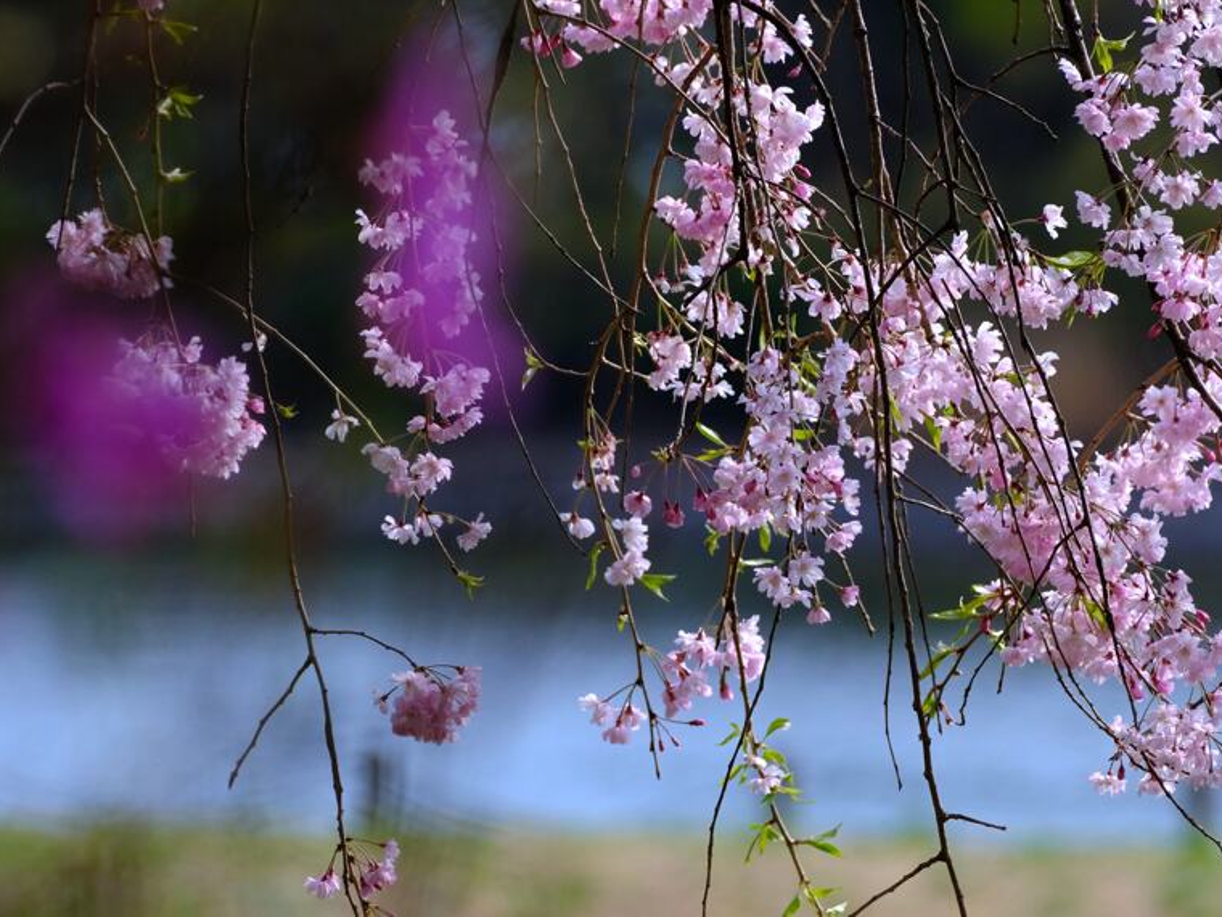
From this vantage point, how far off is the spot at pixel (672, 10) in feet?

5.6

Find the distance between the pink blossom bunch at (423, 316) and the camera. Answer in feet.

5.4

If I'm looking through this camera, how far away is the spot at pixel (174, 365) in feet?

5.3

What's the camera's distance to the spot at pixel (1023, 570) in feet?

5.2

